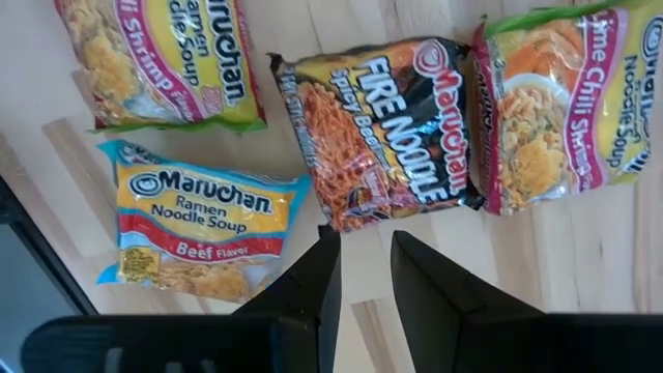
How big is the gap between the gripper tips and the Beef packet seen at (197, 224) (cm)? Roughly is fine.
About 17 cm from the Beef packet seen at (197, 224).
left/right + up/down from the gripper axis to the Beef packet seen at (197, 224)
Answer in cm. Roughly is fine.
In the gripper's frame, pointing the fingers straight at the Beef packet seen at (197, 224) calls for a shift of 11 cm left and 5 cm down.
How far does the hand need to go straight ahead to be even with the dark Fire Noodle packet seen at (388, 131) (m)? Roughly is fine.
Around 0.10 m forward.
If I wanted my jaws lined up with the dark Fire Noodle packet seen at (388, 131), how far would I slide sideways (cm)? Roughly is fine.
Roughly 2 cm right.
